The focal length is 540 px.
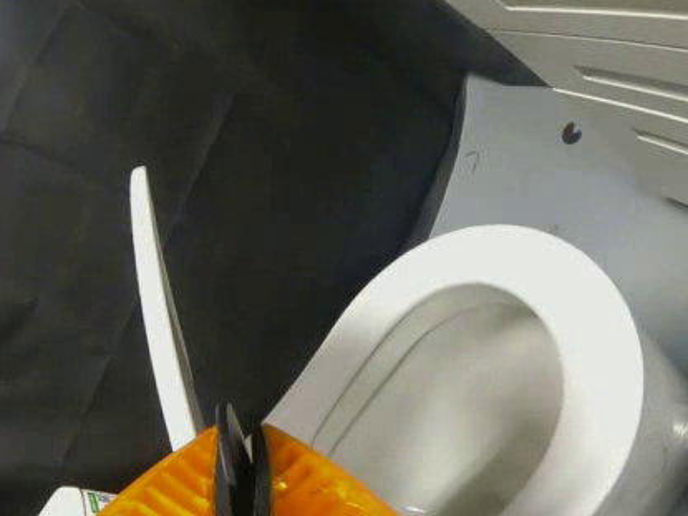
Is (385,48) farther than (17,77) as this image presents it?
Yes

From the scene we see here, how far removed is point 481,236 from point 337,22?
0.858 m

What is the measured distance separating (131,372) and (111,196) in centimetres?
39.6

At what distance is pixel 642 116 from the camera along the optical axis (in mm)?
481

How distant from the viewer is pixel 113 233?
3.064 ft

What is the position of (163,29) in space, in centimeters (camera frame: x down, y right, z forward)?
(-50.4, -33.7, 91.4)

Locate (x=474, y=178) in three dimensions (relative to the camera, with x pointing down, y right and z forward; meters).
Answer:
(-0.188, 0.283, 1.128)

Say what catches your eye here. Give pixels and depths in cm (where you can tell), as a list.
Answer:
- open bowl [461,415]
- white toilet seat [602,334]: 31.7 cm
- grey cabinet [667,2]: 24.9 cm
- toilet lid [163,299]

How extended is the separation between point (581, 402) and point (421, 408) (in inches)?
10.26

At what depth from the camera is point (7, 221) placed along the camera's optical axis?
2.765ft

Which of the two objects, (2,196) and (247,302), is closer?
(2,196)

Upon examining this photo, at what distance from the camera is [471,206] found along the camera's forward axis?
3.638ft

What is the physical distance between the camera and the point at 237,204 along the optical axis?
3.389 ft

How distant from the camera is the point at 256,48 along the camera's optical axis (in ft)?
3.293

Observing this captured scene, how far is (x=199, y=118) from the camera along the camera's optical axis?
0.974 metres

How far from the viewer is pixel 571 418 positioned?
0.303 meters

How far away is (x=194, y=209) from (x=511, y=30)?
0.710 m

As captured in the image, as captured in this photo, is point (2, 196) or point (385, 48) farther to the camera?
point (385, 48)
